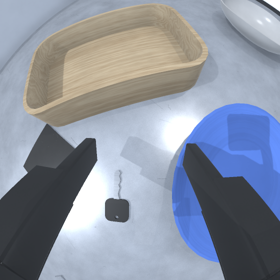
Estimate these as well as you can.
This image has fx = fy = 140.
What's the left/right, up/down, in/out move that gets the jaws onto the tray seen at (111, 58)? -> Left by 1.8 inches; up by 4.0 inches; forward by 4.2 inches.
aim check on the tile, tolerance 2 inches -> No.
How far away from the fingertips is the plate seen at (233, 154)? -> ~4.3 inches.
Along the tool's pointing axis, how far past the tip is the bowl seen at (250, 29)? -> ~3.5 inches.
